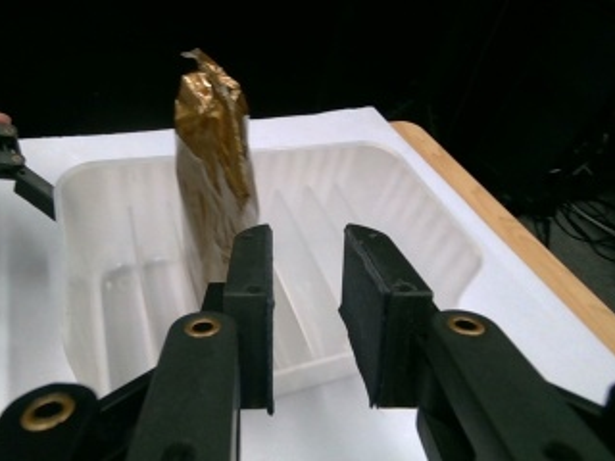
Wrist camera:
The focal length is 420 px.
Give the depth of the pouch at (x=218, y=164) relative to the camera. Measure in m.
0.158
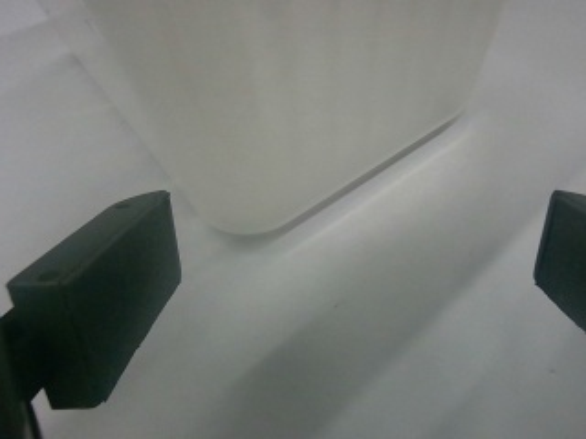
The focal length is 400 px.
Give the depth of the bin at (x=299, y=101) relative to the camera. Measure in m.
0.104
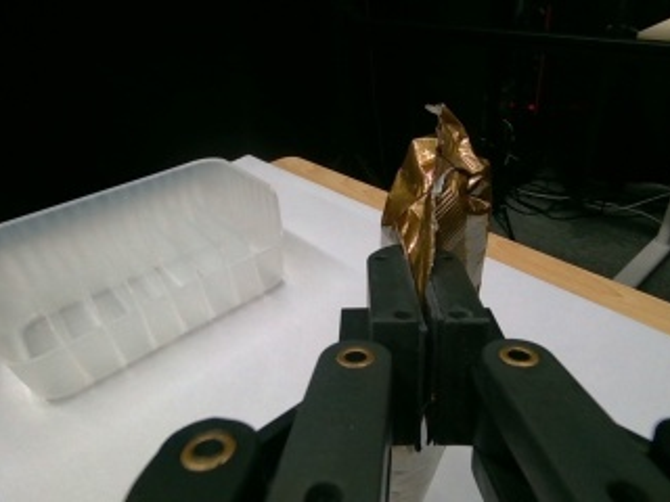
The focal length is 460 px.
Give the depth of the bin at (x=116, y=272) relative to the camera. Measure in m.
0.464
